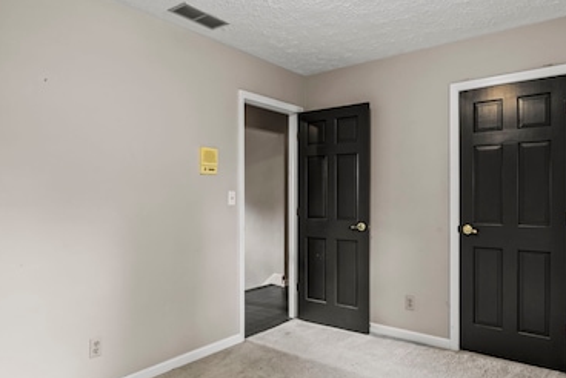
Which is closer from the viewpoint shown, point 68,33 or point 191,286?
point 68,33

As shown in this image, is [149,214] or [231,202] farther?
[231,202]

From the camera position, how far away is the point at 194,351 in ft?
10.3

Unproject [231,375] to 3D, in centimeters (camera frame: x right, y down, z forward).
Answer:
(-37, 134, 285)

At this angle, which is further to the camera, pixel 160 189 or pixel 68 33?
pixel 160 189

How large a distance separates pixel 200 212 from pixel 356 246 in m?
1.52

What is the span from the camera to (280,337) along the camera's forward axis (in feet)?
12.1

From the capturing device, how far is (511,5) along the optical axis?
112 inches

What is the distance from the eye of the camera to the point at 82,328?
8.19 feet

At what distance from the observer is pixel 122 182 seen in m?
2.77

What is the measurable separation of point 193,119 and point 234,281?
141 cm

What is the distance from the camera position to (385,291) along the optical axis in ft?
12.3

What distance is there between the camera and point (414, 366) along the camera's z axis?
9.83 ft

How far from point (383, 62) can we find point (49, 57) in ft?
8.83

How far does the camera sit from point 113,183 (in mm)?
2716

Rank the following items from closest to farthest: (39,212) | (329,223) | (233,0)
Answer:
(39,212) → (233,0) → (329,223)

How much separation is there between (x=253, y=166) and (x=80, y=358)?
396 cm

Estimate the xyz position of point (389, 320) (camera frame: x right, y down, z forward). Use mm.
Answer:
(985, 1224, 3708)

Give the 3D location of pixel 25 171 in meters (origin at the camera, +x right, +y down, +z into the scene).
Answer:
(-1.43, -0.09, 2.31)

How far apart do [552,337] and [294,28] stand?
296 centimetres

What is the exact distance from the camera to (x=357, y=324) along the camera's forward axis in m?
3.81

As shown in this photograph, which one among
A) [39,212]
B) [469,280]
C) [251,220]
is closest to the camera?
[39,212]

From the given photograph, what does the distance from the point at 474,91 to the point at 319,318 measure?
98.2 inches
